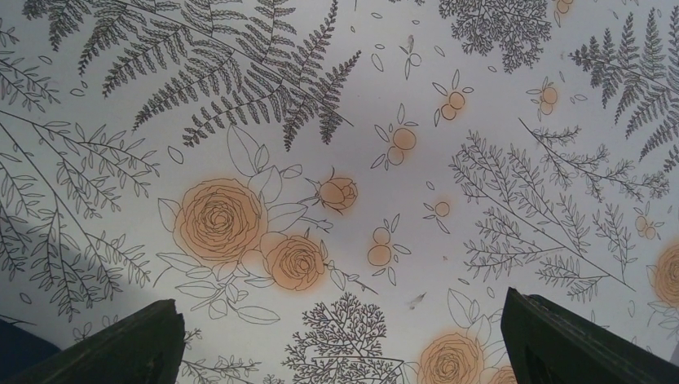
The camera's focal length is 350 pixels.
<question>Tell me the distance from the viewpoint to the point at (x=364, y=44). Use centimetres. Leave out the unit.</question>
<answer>17.5</answer>
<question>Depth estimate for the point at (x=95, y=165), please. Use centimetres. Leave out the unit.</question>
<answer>15.0</answer>
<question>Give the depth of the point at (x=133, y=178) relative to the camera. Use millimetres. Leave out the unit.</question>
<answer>154</answer>
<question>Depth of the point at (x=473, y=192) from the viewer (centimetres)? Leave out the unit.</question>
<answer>19.1</answer>
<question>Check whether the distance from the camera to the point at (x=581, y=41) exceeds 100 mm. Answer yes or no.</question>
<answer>Yes.</answer>
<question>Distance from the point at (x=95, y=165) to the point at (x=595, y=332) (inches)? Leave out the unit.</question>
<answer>7.1</answer>
